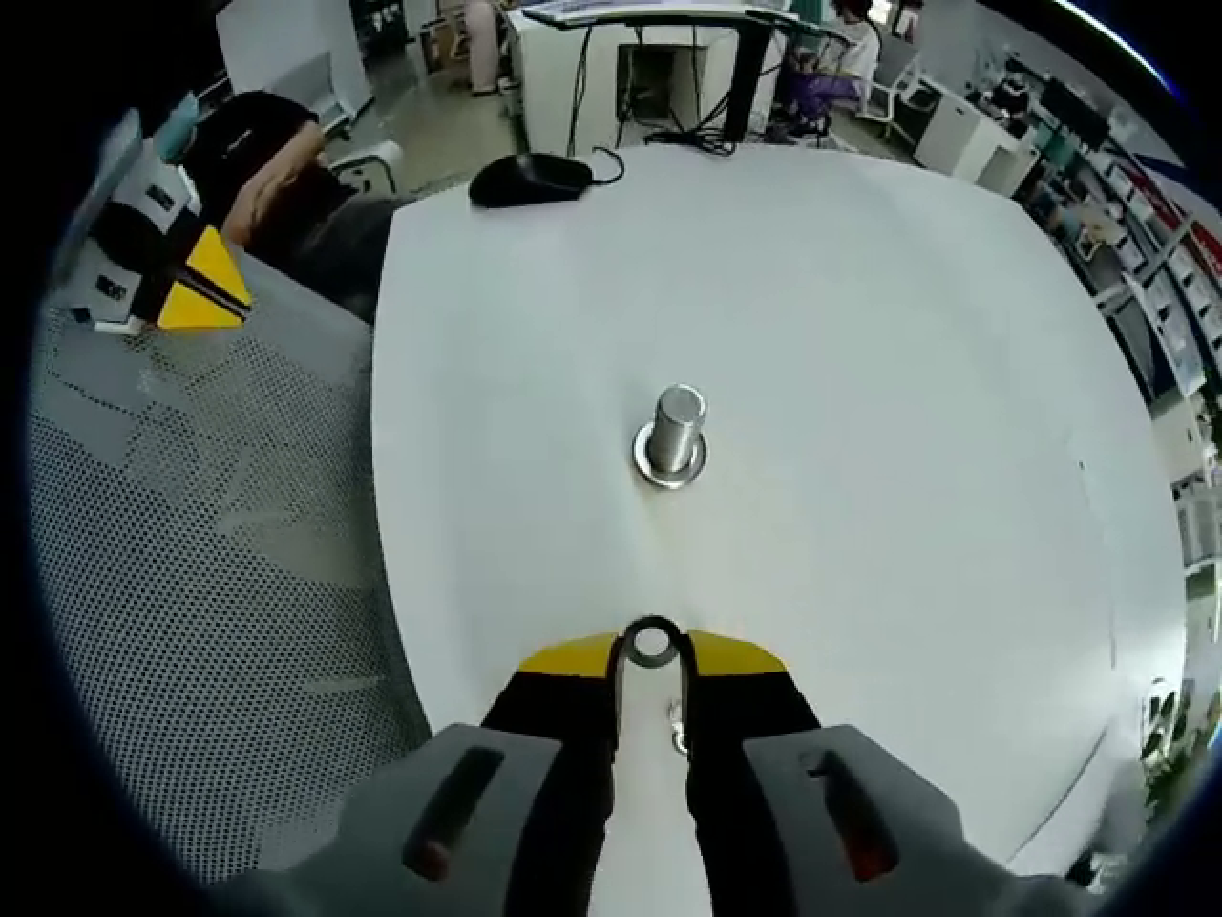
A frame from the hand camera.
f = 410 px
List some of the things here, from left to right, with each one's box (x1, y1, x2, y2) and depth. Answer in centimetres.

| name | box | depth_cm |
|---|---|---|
| black computer mouse | [470, 153, 594, 208] | 26.9 |
| silver metal bolt | [634, 384, 706, 489] | 16.6 |

